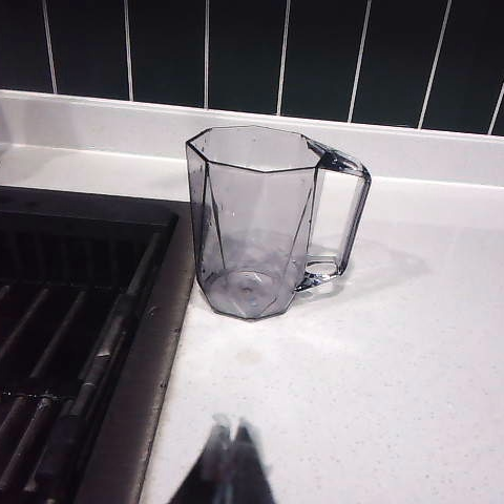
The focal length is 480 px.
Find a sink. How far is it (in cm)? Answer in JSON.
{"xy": [28, 347], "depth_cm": 35.4}
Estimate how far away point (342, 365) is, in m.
0.269
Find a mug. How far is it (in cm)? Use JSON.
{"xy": [261, 221], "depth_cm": 26.6}
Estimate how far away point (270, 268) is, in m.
0.287
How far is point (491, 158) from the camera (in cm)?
52.7
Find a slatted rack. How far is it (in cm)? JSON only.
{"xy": [8, 366], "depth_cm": 33.3}
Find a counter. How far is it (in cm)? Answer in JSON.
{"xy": [407, 366], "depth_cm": 27.3}
